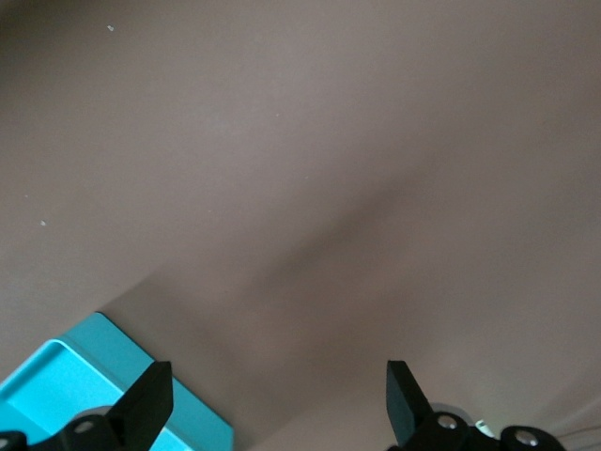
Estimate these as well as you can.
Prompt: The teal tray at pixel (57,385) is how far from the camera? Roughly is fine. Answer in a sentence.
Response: Seen from the camera, the teal tray at pixel (57,385) lies at a depth of 568 mm.

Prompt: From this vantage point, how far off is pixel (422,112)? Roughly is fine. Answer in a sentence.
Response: Seen from the camera, pixel (422,112) lies at a depth of 507 mm.

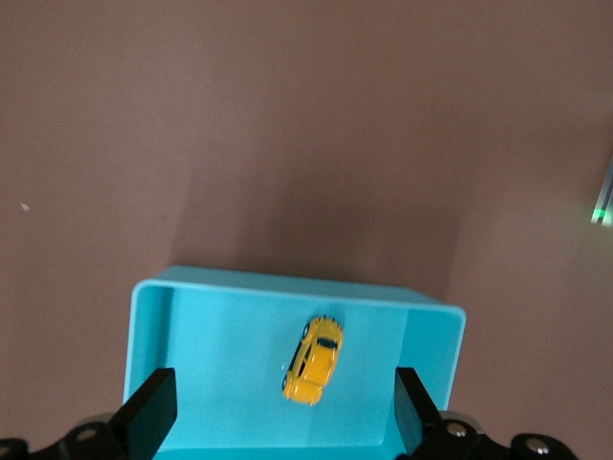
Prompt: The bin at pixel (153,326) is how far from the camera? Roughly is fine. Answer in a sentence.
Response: Seen from the camera, the bin at pixel (153,326) lies at a depth of 372 mm.

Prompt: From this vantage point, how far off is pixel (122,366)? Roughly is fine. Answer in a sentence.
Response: Seen from the camera, pixel (122,366) lies at a depth of 408 mm.

